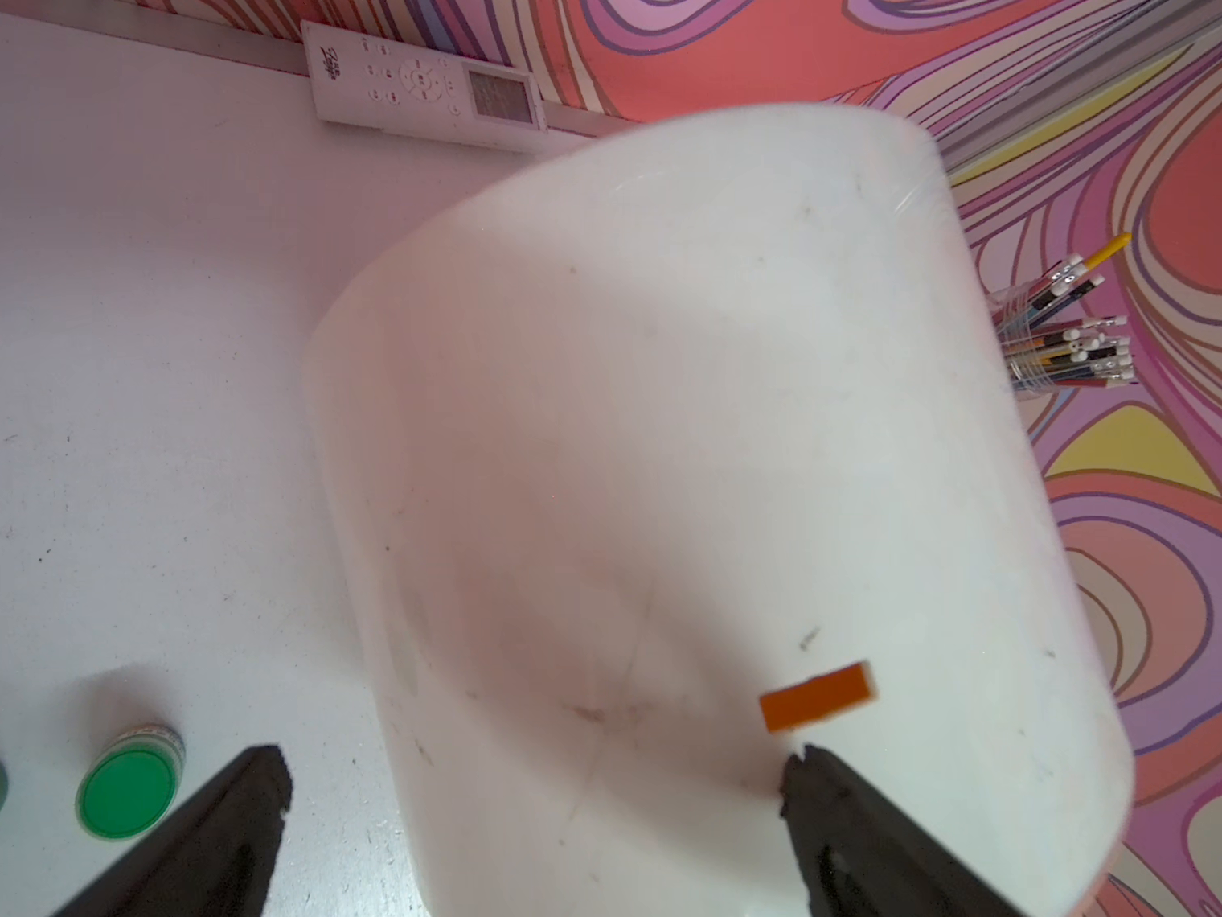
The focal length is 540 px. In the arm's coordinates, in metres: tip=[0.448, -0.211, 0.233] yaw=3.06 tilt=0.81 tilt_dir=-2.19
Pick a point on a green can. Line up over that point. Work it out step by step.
Green can: pixel (129, 786)
Going straight down, the gripper lands at: (336, 658)
Error right in the image ≈ -0.080 m
Error up in the image ≈ -0.039 m
Image right, in the arm's axes = (cos(yaw), sin(yaw)) = (cos(3.06), sin(3.06)) = (-0.997, 0.082)
Image up, in the arm's axes = (-sin(yaw), cos(yaw)) = (-0.082, -0.997)
Move = error right × image right + error up × image up = -0.080 × (-0.997, 0.082) + (-0.039) × (-0.082, -0.997) = (0.083, 0.032) m
Goal = tip + move = (0.448, -0.211) + (0.083, 0.032) = (0.531, -0.179) m
Length of the move = √(0.083² + 0.032²) = 0.089 m
Lined up before the move (within 0.02 m)? 0.089 ≥ 0.02, so no
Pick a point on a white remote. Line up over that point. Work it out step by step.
White remote: pixel (387, 85)
Going straight down, the gripper lands at: (336, 658)
Error right in the image ≈ 0.005 m
Error up in the image ≈ 0.308 m
Image right, in the arm's axes = (cos(yaw), sin(yaw)) = (cos(3.06), sin(3.06)) = (-0.997, 0.082)
Image up, in the arm's axes = (-sin(yaw), cos(yaw)) = (-0.082, -0.997)
Move = error right × image right + error up × image up = 0.005 × (-0.997, 0.082) + 0.308 × (-0.082, -0.997) = (-0.030, -0.307) m
Goal = tip + move = (0.448, -0.211) + (-0.030, -0.307) = (0.418, -0.518) m
Length of the move = √((-0.030)² + (-0.307)²) = 0.308 m
Lined up before the move (within 0.02 m)? 0.308 ≥ 0.02, so no
